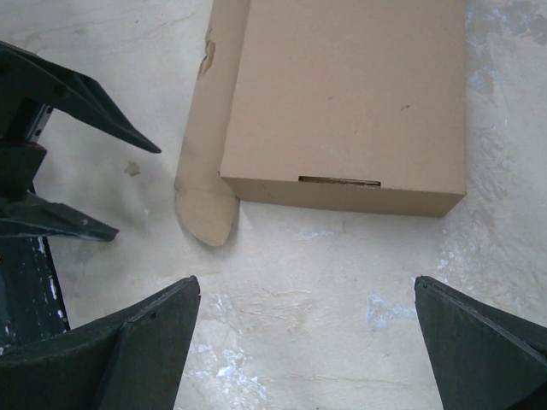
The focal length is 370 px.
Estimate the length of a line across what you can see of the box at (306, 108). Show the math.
Physical size ≈ 24.9 cm
Edge pixels: (192, 108), (465, 108)
Apparent size = 465 - 192 = 273 px
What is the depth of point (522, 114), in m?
0.338
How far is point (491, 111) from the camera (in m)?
0.342
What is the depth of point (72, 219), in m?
0.284
